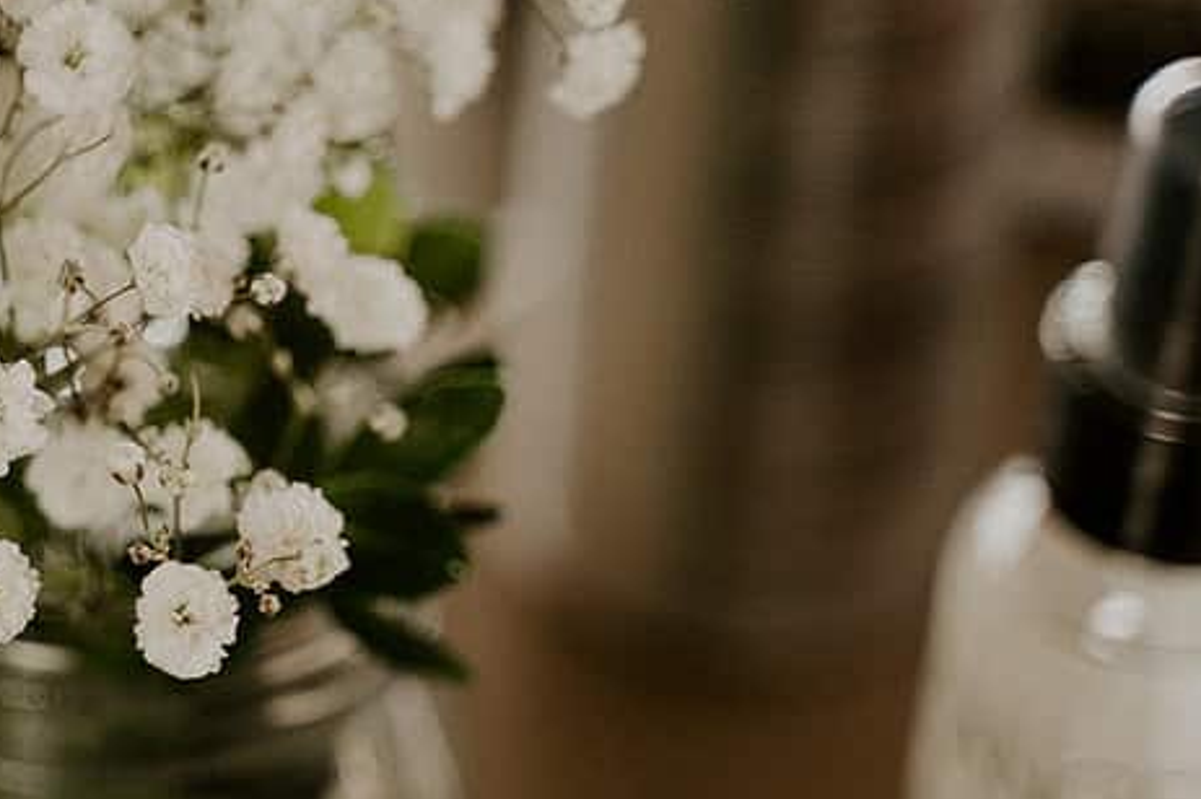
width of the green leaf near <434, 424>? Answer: About 11 mm
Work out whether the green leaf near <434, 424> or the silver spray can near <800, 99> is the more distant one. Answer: The silver spray can
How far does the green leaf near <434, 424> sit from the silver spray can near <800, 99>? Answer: About 172 mm
